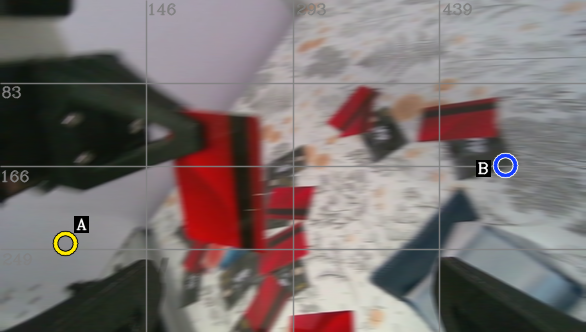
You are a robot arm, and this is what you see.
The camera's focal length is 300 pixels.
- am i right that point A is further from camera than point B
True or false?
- True
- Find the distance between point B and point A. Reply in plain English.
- Just about 853 mm.
